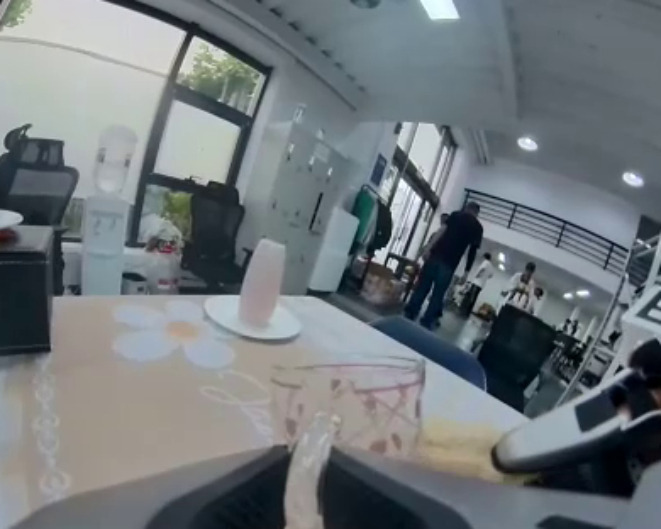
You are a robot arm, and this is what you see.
Guess how far point column 497, row 206 is from the lens. I need it in cm. Digits only. 462
Camera-to-point column 261, row 387 range in cm? Digits only. 23
what is distance of point column 456, row 416 to the camera
I need it in cm. Digits only. 29
Next: point column 119, row 406 or point column 112, row 270, which is closer to the camera? point column 119, row 406
how far away is point column 126, row 146 from the camera in this shot
I need it in cm. Digits only. 141
Estimate the distance from the camera to point column 531, row 224. I need it in cm. Digits only. 425
